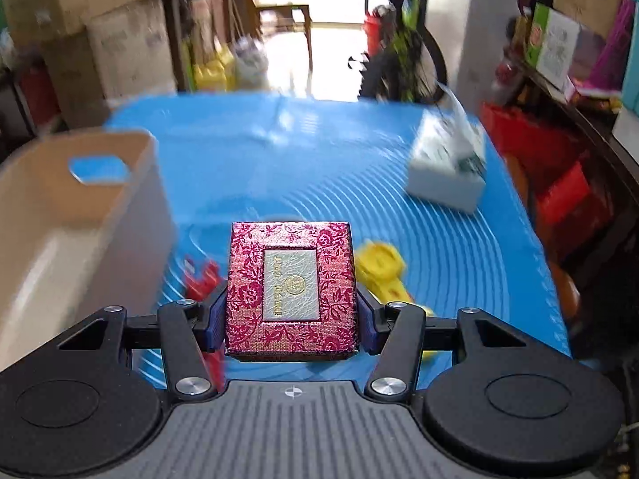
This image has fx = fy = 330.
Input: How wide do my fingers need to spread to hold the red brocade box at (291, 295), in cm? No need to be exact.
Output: Close to 5 centimeters.
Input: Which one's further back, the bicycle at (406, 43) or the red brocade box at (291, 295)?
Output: The bicycle is farther.
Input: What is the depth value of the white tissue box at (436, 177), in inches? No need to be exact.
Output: Estimated at 13 inches.
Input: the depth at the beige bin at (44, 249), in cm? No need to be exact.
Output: Depth: 31 centimeters.
